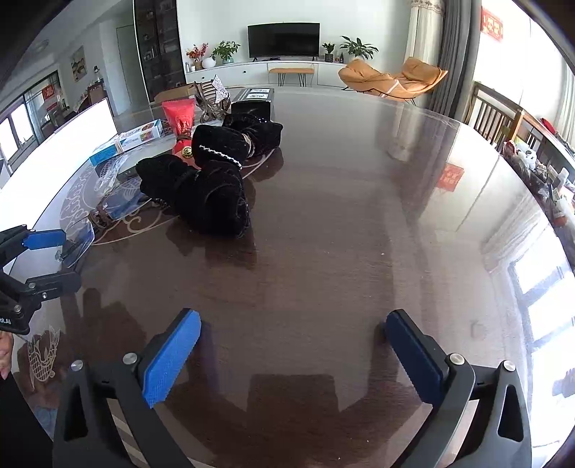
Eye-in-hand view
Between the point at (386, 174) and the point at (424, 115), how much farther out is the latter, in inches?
7.1 in.
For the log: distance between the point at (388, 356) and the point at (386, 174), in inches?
7.0 in.
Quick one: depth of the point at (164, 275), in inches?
5.4 in.
